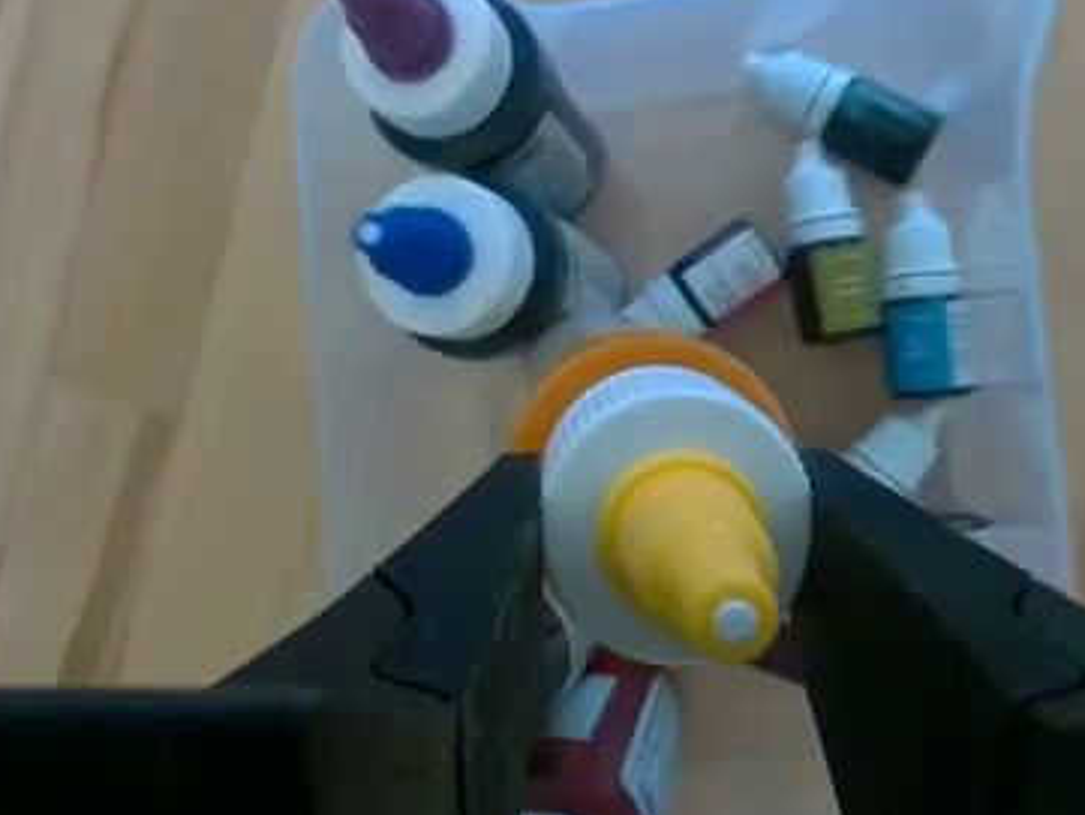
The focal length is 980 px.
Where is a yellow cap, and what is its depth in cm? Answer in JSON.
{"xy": [689, 557], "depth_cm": 8.0}
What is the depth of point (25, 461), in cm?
29.1
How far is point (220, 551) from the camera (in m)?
0.28
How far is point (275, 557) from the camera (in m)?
0.27
